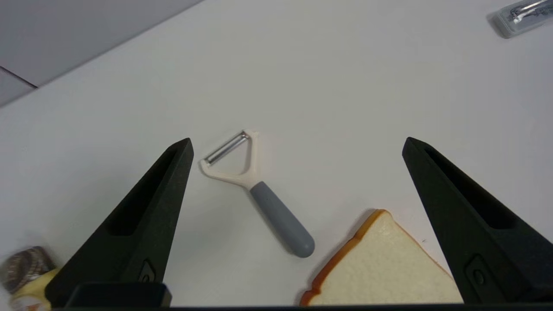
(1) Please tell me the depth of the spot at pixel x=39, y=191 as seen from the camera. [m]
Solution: 0.295 m
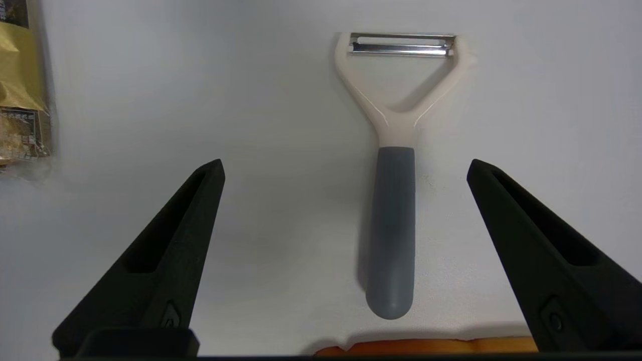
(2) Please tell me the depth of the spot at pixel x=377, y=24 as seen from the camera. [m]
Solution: 0.170 m
